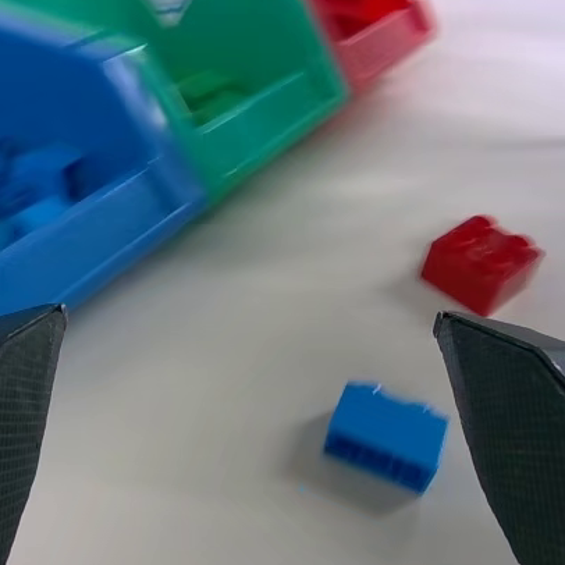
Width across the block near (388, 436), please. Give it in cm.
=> 3.2 cm
